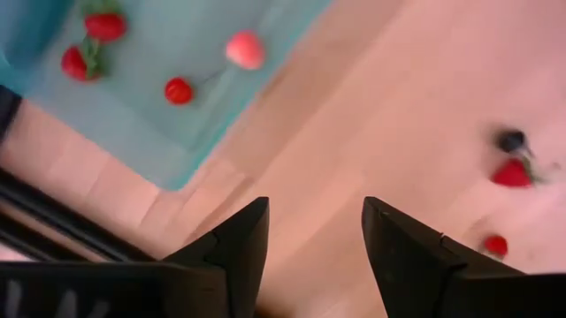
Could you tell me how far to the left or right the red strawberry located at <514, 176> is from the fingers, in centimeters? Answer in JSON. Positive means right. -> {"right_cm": 23.1}
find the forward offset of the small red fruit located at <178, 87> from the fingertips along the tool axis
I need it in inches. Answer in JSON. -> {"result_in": 6.9}
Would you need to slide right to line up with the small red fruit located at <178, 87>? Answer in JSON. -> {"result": false}
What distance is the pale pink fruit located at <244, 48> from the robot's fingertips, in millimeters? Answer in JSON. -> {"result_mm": 195}
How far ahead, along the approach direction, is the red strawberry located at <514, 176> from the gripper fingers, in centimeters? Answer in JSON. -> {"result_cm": 18.1}
